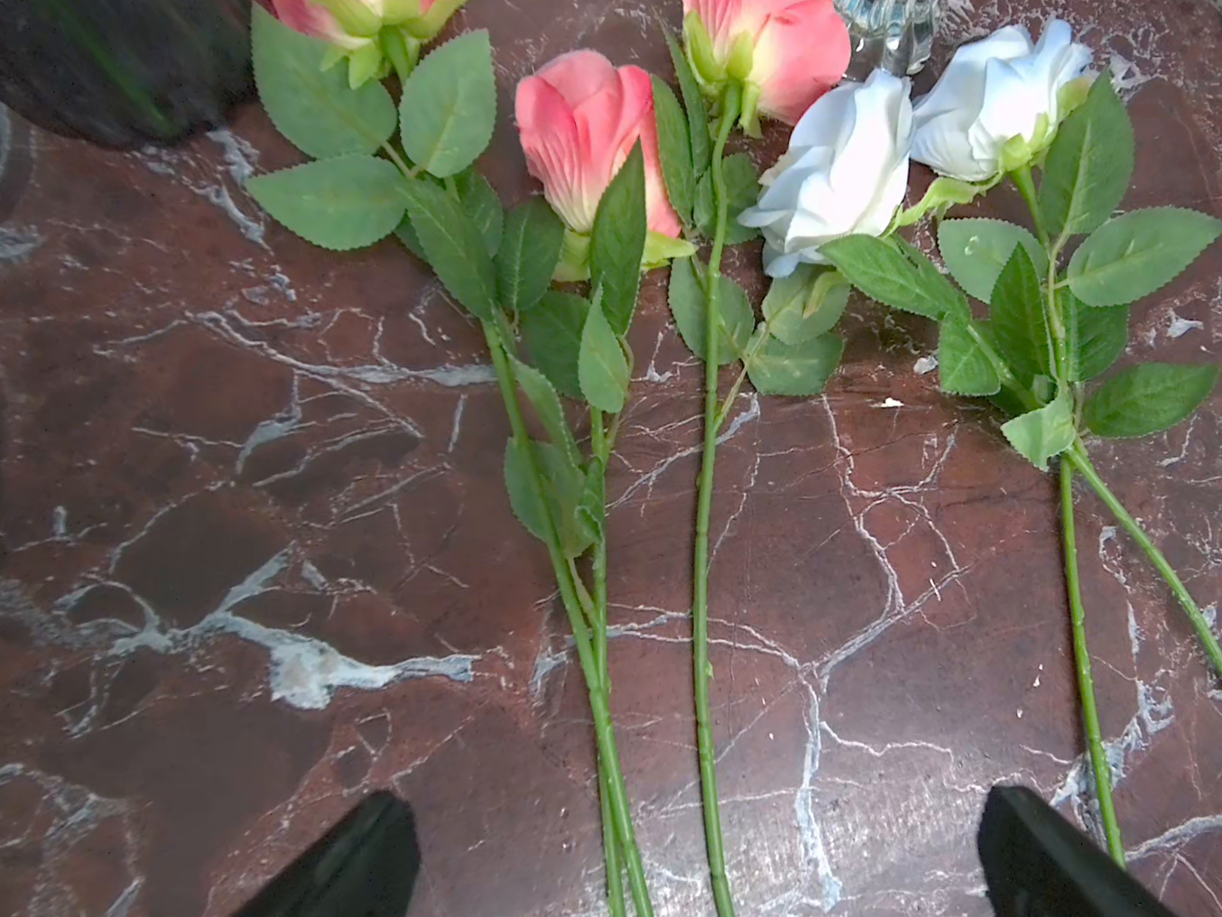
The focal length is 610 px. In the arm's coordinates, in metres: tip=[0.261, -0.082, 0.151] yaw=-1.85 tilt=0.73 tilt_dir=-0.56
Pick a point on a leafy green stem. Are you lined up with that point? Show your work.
Leafy green stem: at (1074, 455)
Where the gripper would land if lowered vertically: (613, 707)
Gap right in the picture ≈ 0.210 m
Gap up in the picture ≈ 0.096 m
Picture right, in the arm's axes = (cos(yaw), sin(yaw)) = (cos(-1.85), sin(-1.85)) = (-0.276, -0.961)
Picture up, in the arm's axes = (-sin(yaw), cos(yaw)) = (0.961, -0.276)
Move = gap right × picture right + gap up × picture up = 0.210 × (-0.276, -0.961) + 0.096 × (0.961, -0.276) = (0.034, -0.228) m
Goal = tip + move = (0.261, -0.082) + (0.034, -0.228) = (0.295, -0.310) m
Length of the move = √(0.034² + (-0.228)²) = 0.231 m
Lined up (within 0.02 m)? 0.231 ≥ 0.02, so no
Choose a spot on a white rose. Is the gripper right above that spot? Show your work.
White rose: at (834, 184)
Where the gripper would land if lowered vertically: (613, 707)
Gap right in the picture ≈ 0.071 m
Gap up in the picture ≈ 0.172 m
Picture right, in the arm's axes = (cos(yaw), sin(yaw)) = (cos(-1.85), sin(-1.85)) = (-0.276, -0.961)
Picture up, in the arm's axes = (-sin(yaw), cos(yaw)) = (0.961, -0.276)
Move = gap right × picture right + gap up × picture up = 0.071 × (-0.276, -0.961) + 0.172 × (0.961, -0.276) = (0.146, -0.116) m
Goal = tip + move = (0.261, -0.082) + (0.146, -0.116) = (0.407, -0.198) m
Length of the move = √(0.146² + (-0.116)²) = 0.186 m
Lined up (within 0.02 m)? 0.186 ≥ 0.02, so no
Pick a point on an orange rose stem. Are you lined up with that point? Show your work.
Orange rose stem: at (731, 94)
Where the gripper would land if lowered vertically: (613, 707)
Gap right in the picture ≈ 0.043 m
Gap up in the picture ≈ 0.235 m
Picture right, in the arm's axes = (cos(yaw), sin(yaw)) = (cos(-1.85), sin(-1.85)) = (-0.276, -0.961)
Picture up, in the arm's axes = (-sin(yaw), cos(yaw)) = (0.961, -0.276)
Move = gap right × picture right + gap up × picture up = 0.043 × (-0.276, -0.961) + 0.235 × (0.961, -0.276) = (0.214, -0.106) m
Goal = tip + move = (0.261, -0.082) + (0.214, -0.106) = (0.475, -0.188) m
Length of the move = √(0.214² + (-0.106)²) = 0.239 m
Lined up (within 0.02 m)? 0.239 ≥ 0.02, so no
